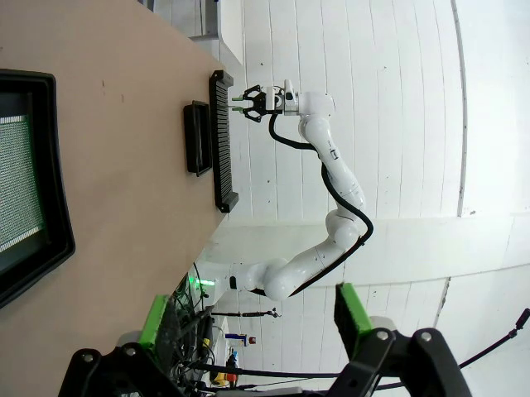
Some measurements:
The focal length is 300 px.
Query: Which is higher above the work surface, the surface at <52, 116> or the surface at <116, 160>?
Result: the surface at <52, 116>
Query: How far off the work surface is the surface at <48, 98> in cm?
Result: roughly 2.5 centimetres
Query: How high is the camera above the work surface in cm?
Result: roughly 25.3 centimetres
